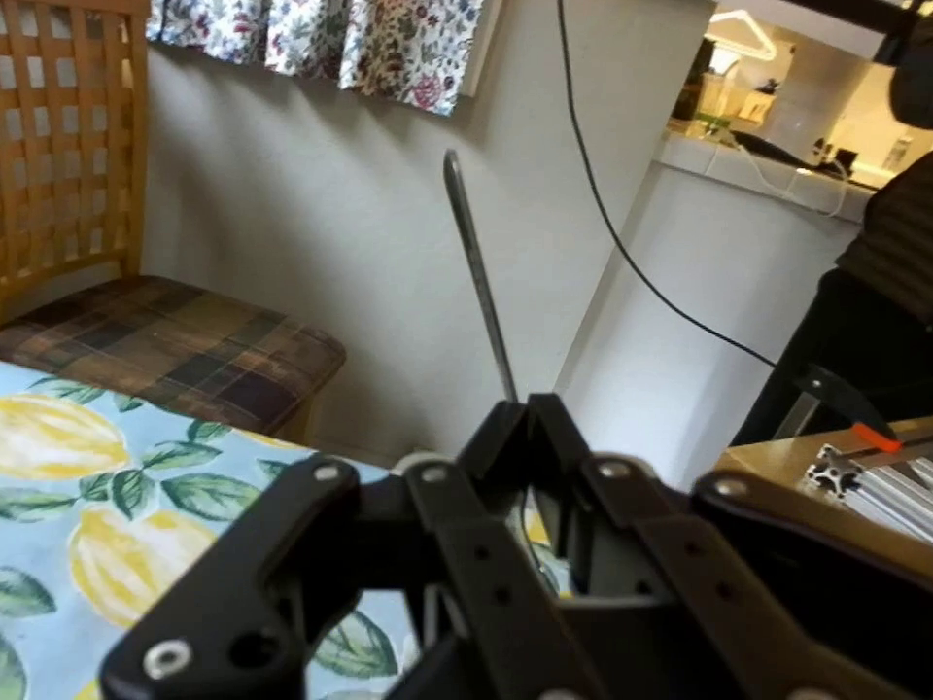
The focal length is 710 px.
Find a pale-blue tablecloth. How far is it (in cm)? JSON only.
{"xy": [45, 543], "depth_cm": 31.7}
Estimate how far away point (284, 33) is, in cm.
110.2
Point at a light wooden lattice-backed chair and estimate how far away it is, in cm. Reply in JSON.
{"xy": [133, 175], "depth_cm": 120.3}
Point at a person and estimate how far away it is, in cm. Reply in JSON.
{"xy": [903, 266], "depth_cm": 101.8}
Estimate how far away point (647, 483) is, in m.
0.124
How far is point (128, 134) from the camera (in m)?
1.176
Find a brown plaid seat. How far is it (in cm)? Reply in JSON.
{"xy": [176, 350], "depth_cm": 108.4}
